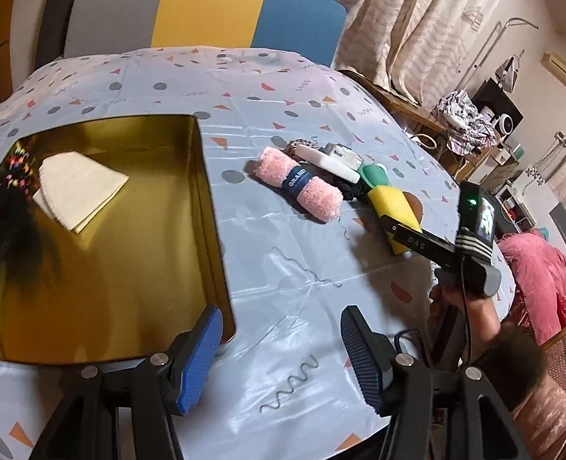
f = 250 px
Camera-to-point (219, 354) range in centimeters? 18.2 cm
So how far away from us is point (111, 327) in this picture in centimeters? 16.1 cm
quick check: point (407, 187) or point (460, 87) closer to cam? point (407, 187)
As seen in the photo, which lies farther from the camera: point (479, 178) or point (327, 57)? point (479, 178)
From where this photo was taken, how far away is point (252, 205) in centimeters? 29.9 cm
